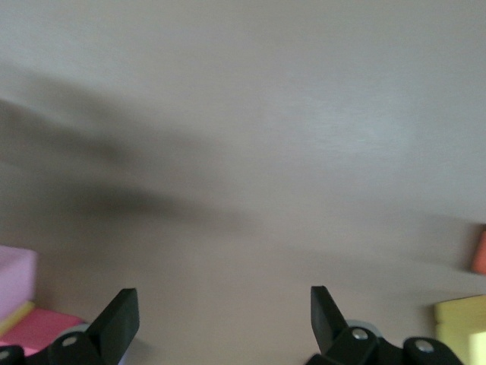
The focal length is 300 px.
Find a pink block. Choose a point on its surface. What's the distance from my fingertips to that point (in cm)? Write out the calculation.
Where the fingertips would meet: at (225, 290), depth: about 16.4 cm
Pink block: at (17, 261), depth: about 33.1 cm
Forward = object depth - fingertip depth = 33.1 - 16.4 = 16.7 cm
Right of the fingertips: about -24.8 cm
Down from the fingertips: about 2.9 cm
Straight-line distance = sqrt(forward^2 + right^2 + down^2) = sqrt(16.7^2 + (-24.8)^2 + 2.9^2) = 30.0 cm
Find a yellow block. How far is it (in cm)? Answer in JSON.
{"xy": [26, 308], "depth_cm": 35.2}
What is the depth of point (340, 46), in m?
0.314
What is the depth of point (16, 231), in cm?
34.1
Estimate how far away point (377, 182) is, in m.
0.344
